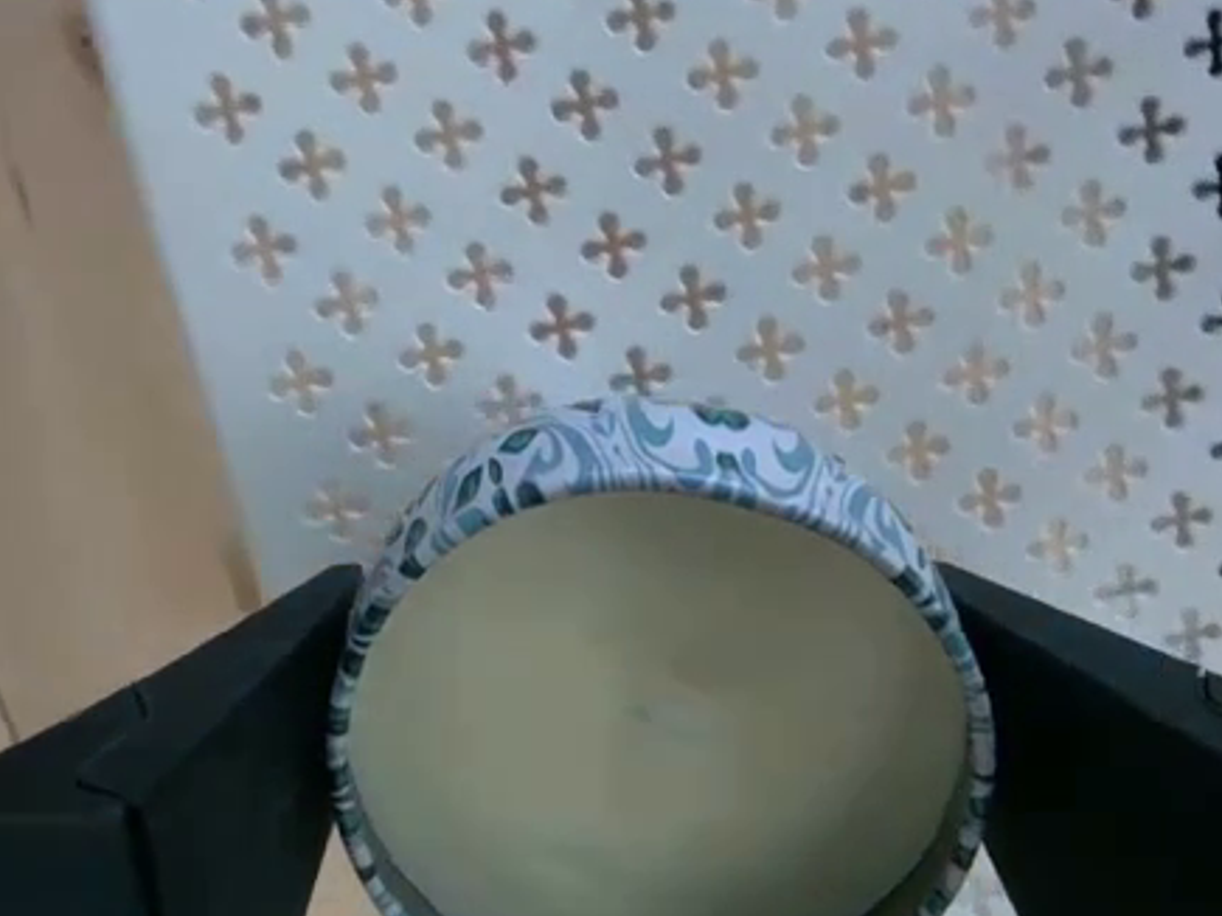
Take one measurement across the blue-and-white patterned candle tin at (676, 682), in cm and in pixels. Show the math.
Physical size ≈ 5.5 cm
Edge pixels: (335, 682), (981, 682)
Size in the image = 981 − 335 = 646 px
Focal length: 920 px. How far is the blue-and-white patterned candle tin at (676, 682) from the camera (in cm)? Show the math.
Distance from the camera = focal length × physical size / size in the image = 920 × 5.5 / 646 = 7.8 cm
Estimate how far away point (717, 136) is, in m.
0.104
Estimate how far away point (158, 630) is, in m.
0.258
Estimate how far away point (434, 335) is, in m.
0.109
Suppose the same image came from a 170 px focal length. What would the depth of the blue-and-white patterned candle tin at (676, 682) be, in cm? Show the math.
Distance from the camera = focal length × physical size / size in the image = 170 × 5.5 / 646 = 1.4 cm
